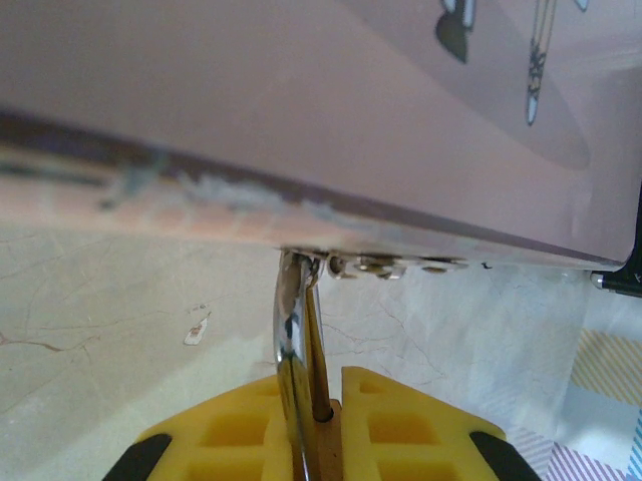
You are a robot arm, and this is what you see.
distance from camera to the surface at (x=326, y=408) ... 0.071 m
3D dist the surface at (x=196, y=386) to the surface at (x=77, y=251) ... 0.057 m
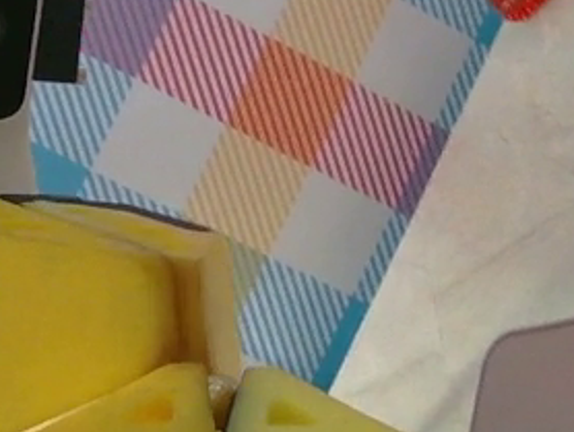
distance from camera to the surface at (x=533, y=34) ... 0.622 m
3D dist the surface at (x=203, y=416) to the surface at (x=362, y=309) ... 0.687 m
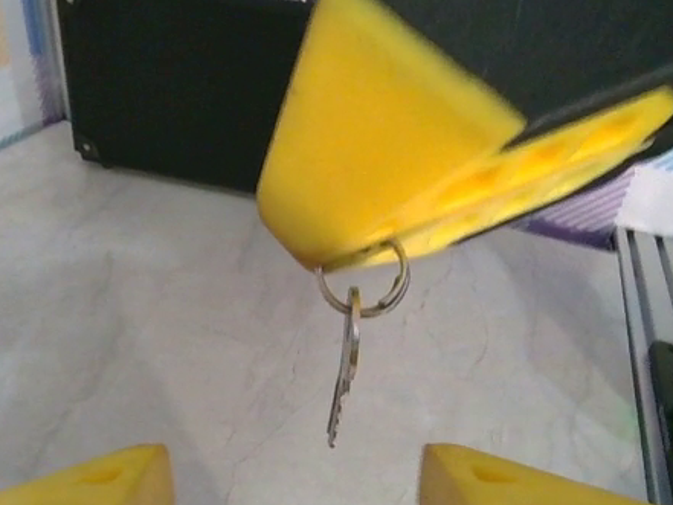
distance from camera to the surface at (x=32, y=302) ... 0.474 m
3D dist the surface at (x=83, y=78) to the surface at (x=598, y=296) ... 0.562 m
